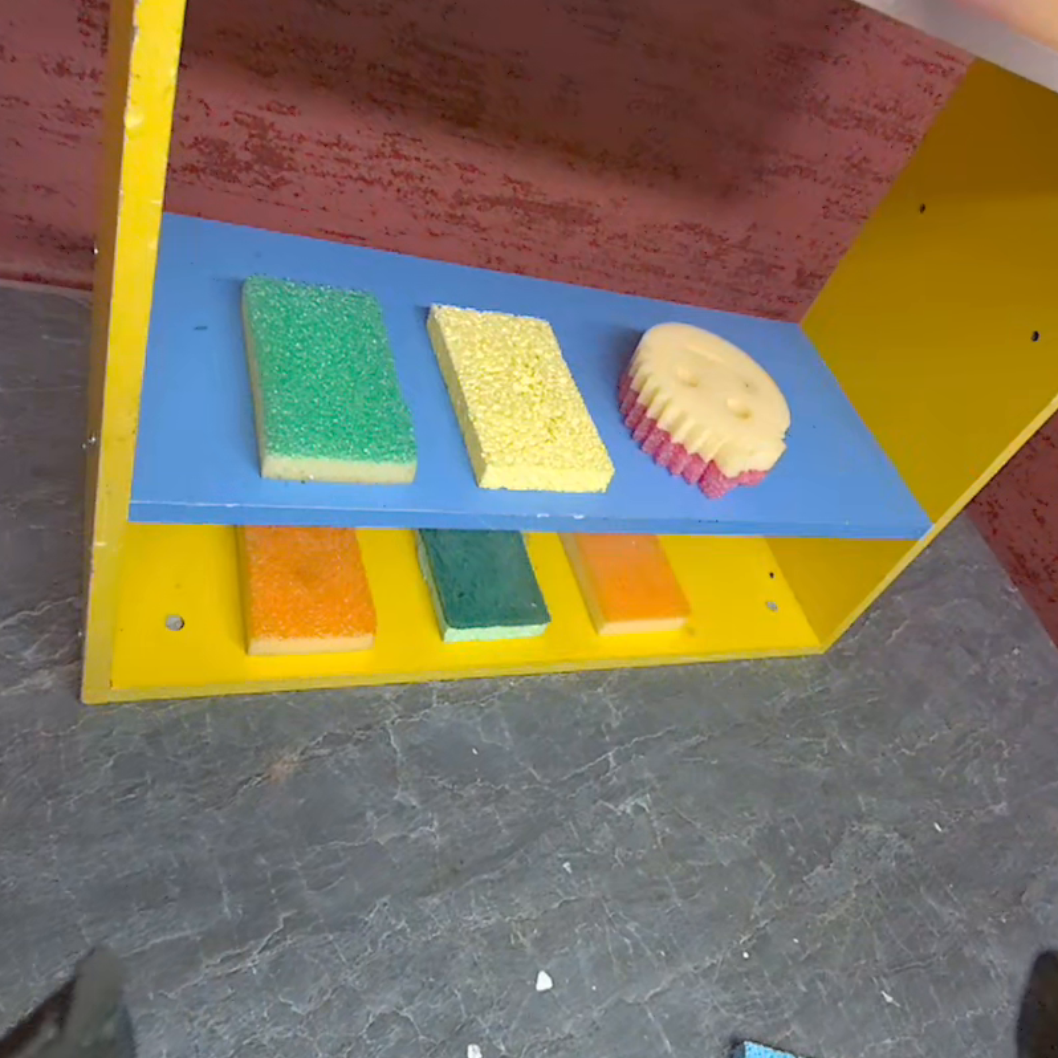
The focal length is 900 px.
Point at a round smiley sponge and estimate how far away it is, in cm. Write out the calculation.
Position in the image: (702, 405)
Opposite edges: (630, 364), (779, 458)
Apparent size = sqrt((779 - 630)**2 + (458 - 364)**2) = 176 px
True size ~ 10.0 cm
Depth = focal length * true size / apparent size = 900 * 10.0 / 176 = 51.1 cm
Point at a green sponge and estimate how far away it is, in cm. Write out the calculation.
Position in the image: (328, 382)
Opposite edges: (251, 389), (395, 372)
Apparent size = sqrt((395 - 251)**2 + (389 - 372)**2) = 145 px
True size ~ 6.9 cm
Depth = focal length * true size / apparent size = 900 * 6.9 / 145 = 42.8 cm
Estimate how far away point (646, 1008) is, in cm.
46.4
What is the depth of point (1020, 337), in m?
0.554
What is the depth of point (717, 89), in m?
0.693
